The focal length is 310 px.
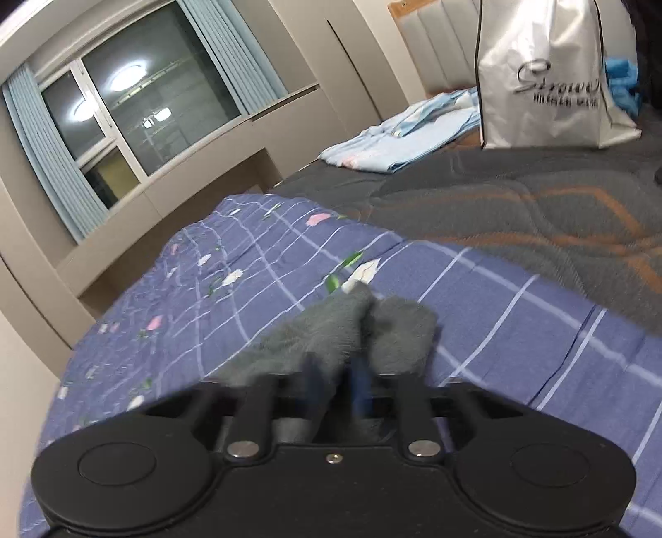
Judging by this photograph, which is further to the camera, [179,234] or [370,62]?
[370,62]

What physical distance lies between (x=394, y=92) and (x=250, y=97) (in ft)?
3.133

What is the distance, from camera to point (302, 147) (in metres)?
1.605

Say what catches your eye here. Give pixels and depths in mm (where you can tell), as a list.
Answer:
- white drawstring bag (546, 75): 307 mm
- dark grey blanket (517, 207): 339 mm
- pants (352, 327)

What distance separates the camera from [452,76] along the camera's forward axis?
1.081 meters

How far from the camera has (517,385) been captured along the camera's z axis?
14.8 centimetres

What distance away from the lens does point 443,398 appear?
0.266ft

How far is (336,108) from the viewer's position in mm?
1602

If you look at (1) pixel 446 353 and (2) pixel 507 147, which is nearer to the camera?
(1) pixel 446 353

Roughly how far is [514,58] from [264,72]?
6.302 feet

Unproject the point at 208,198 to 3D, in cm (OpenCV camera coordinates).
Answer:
(-71.3, -49.0, 159.1)

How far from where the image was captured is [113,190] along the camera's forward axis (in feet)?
5.619

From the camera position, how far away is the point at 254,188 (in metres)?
1.711

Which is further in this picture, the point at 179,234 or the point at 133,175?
the point at 133,175

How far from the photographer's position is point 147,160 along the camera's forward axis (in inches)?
71.95

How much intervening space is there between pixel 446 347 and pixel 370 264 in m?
0.144

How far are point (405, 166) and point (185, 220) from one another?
1384 mm

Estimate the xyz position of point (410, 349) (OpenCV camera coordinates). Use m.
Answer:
(0.042, 0.036, 0.167)
